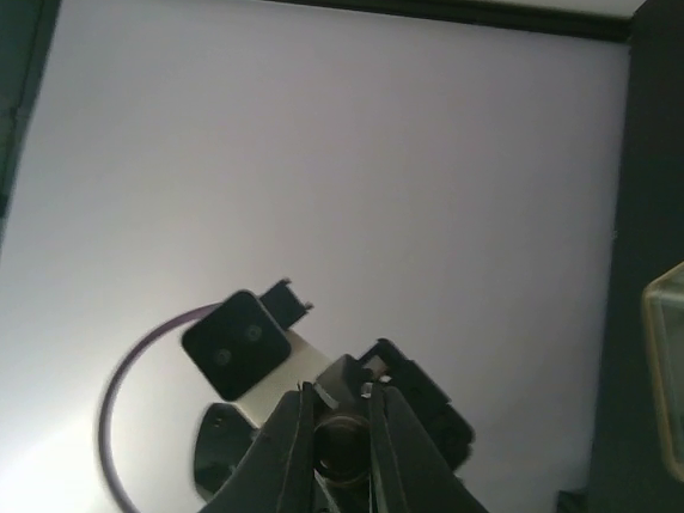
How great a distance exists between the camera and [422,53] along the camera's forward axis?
2.523ft

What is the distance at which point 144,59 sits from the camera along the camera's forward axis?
770 mm

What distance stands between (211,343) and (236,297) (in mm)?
25

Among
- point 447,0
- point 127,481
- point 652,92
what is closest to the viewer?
point 652,92

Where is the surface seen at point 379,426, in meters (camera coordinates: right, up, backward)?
(0.006, -0.027, -0.075)

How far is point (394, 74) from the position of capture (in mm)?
767

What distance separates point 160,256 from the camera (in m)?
0.739

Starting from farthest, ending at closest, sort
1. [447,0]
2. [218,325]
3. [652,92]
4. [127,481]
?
[447,0] → [127,481] → [652,92] → [218,325]

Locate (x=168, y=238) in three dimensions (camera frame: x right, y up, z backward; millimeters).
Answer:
(-279, 29, -742)

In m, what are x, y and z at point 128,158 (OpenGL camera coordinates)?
(-0.351, 0.161, -0.754)

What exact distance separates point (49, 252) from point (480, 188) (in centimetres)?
70.2

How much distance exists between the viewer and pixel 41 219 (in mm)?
746

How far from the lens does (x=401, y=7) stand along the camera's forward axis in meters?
0.757

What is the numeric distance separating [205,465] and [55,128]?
71.2cm

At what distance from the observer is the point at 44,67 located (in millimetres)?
774

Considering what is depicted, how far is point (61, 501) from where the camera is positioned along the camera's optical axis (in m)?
0.707

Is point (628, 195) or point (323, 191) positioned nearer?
point (628, 195)

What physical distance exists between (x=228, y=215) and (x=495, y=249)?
42.6cm

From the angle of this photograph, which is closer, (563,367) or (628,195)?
(628,195)

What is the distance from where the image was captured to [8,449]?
2.338 feet

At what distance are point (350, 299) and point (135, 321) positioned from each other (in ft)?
1.124

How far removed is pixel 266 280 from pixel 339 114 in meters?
0.295
